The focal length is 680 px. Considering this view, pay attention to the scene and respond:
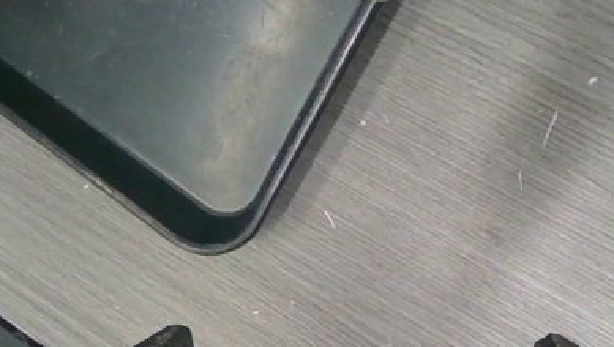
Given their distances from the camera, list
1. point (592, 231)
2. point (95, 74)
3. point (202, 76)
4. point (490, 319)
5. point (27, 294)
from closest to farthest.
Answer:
point (592, 231) < point (490, 319) < point (202, 76) < point (95, 74) < point (27, 294)

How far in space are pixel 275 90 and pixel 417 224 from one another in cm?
9.5

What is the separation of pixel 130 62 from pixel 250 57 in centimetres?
7.1

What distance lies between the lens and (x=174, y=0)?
358mm

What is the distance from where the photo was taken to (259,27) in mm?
340

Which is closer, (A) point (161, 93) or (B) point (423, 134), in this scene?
(B) point (423, 134)

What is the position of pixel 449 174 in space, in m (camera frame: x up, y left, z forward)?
(-0.001, -0.066, 0.311)

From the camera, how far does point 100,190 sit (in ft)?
1.310

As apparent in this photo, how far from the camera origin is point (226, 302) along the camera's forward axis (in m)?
0.375

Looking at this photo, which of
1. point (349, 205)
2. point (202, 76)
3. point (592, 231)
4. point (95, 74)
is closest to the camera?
point (592, 231)

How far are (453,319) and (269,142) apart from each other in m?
0.126

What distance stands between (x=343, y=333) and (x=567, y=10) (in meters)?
0.186

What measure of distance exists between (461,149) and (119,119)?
0.187m

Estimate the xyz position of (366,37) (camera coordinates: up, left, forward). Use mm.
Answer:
(61, -28, 319)

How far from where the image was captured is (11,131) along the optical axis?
41.8 centimetres

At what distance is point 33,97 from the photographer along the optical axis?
0.398 metres

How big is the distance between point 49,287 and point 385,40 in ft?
0.848

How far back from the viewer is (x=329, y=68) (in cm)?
32.4

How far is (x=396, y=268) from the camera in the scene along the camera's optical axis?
0.329 meters

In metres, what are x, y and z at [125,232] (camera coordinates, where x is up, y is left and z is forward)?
(-0.034, 0.101, 0.396)

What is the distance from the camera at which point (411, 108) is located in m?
0.314

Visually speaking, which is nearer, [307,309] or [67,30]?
[307,309]

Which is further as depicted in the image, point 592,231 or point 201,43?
point 201,43
